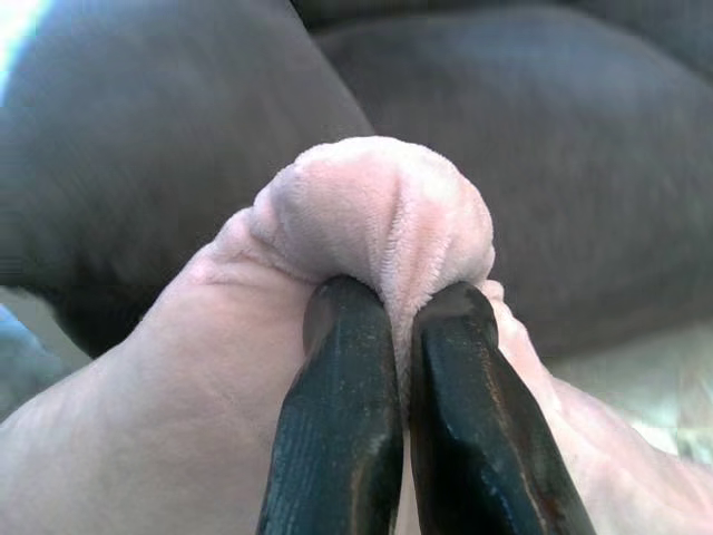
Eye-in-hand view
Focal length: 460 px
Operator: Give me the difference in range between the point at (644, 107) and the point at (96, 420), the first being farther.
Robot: 35.7 cm
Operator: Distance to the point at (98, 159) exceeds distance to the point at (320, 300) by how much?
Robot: 12.5 cm
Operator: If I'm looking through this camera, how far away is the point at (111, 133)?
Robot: 22.1 cm
